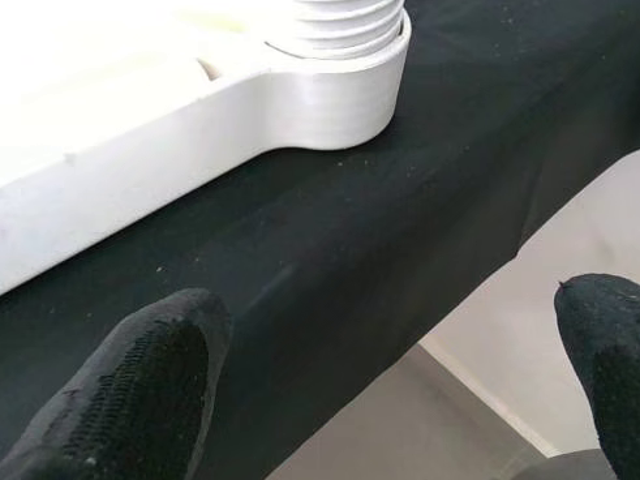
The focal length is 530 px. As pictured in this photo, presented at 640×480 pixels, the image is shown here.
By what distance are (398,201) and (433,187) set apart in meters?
0.02

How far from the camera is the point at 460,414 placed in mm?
879

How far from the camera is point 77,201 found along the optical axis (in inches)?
7.10

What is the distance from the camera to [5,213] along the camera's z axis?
164 millimetres

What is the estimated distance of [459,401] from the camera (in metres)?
0.89

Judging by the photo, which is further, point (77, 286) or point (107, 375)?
point (77, 286)

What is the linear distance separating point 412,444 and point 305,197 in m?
0.75

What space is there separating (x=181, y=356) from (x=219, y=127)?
13.6 centimetres

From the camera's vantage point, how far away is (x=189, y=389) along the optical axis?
0.274ft

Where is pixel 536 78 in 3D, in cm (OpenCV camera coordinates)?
(11.3, -8.4, 27.0)

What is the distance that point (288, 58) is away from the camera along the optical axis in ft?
0.65

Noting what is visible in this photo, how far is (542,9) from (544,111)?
0.07 meters

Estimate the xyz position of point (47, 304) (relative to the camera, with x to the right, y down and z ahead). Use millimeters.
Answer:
(-91, 22, 187)

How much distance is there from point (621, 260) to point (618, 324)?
0.52 meters

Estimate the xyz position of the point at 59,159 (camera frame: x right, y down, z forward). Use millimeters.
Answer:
(-78, -24, 166)

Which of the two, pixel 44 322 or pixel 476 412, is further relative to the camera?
pixel 476 412

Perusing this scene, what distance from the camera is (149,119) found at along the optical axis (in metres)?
0.18

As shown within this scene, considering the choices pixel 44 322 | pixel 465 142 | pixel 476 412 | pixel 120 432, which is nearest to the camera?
pixel 120 432

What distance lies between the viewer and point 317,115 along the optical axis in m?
0.22

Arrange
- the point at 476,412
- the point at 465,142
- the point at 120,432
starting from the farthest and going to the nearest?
the point at 476,412
the point at 465,142
the point at 120,432

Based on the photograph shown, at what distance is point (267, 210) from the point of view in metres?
0.21

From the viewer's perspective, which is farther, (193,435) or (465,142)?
(465,142)

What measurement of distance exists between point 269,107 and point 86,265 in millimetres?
89
